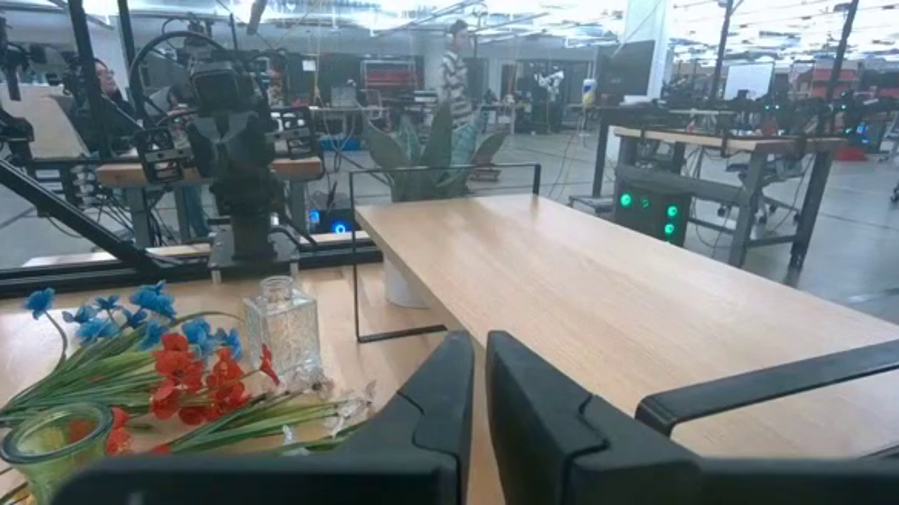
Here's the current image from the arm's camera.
What planar nudge makes the fingers point straight at the green vase?
A. 15.9 cm left, 7.3 cm up B. 15.9 cm left, 7.3 cm down C. 15.9 cm right, 7.3 cm down D. 15.9 cm right, 7.3 cm up
B.
